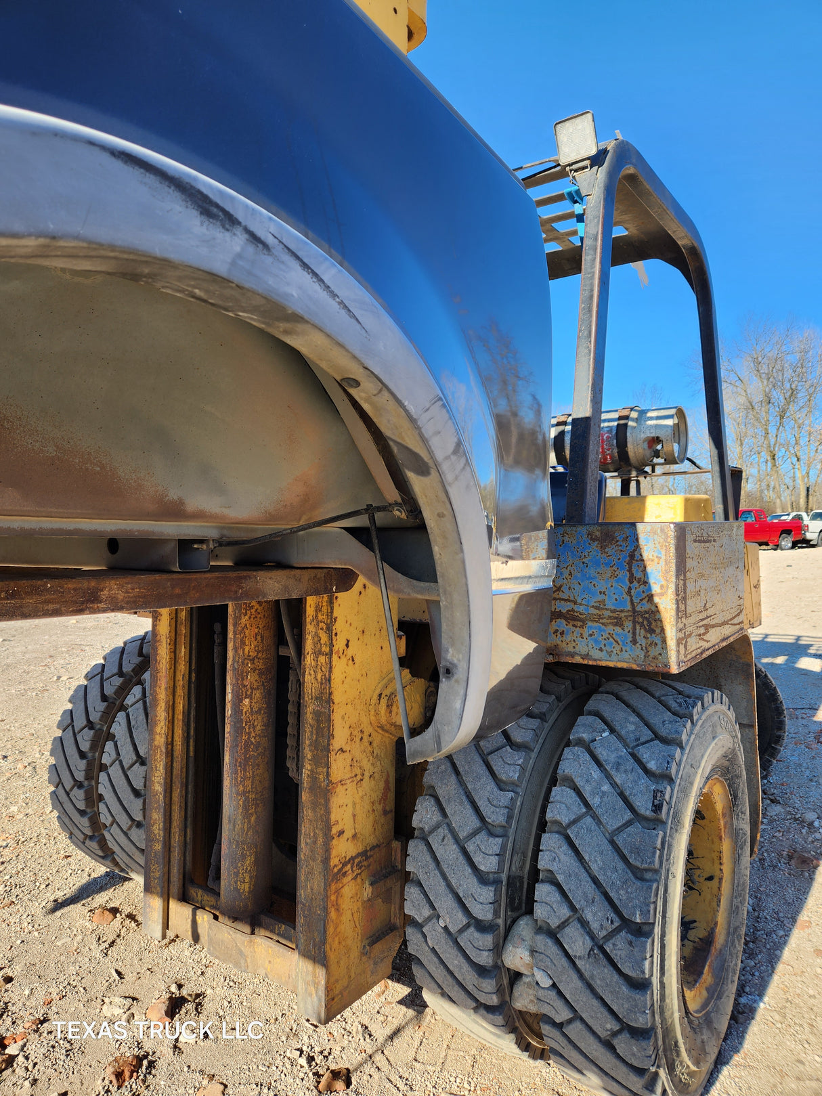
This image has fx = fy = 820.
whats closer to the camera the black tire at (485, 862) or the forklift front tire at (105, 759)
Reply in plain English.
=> The black tire is closer.
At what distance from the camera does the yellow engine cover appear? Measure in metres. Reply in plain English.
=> I'd estimate 2.77 m.
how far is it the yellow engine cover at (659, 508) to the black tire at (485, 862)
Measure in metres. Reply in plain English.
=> Roughly 1.46 m.
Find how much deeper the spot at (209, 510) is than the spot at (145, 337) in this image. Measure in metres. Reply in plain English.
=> Roughly 0.20 m farther from the camera.
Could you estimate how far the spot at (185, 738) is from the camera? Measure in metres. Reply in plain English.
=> Roughly 2.39 m from the viewpoint.
